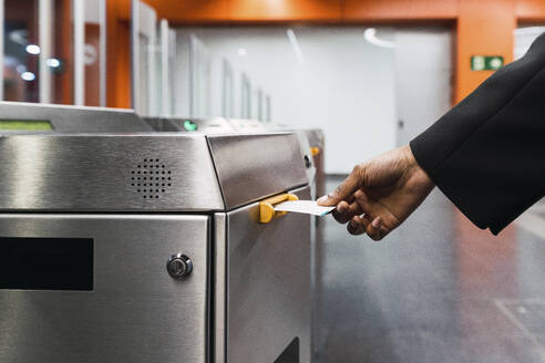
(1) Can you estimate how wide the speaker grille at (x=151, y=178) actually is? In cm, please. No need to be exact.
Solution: 5
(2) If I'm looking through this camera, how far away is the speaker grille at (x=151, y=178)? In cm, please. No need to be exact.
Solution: 108
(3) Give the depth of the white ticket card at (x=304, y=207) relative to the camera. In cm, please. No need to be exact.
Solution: 119
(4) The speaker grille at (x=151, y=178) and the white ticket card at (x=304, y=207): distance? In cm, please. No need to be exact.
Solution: 20
